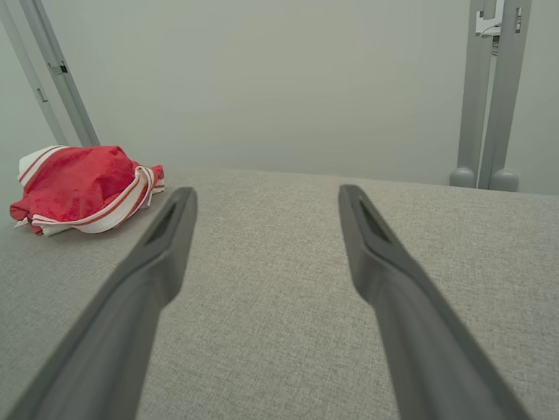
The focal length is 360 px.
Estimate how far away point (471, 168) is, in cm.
63.0
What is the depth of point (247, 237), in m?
0.349
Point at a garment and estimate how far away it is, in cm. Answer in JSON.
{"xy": [86, 185], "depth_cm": 38.6}
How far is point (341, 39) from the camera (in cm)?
62.7
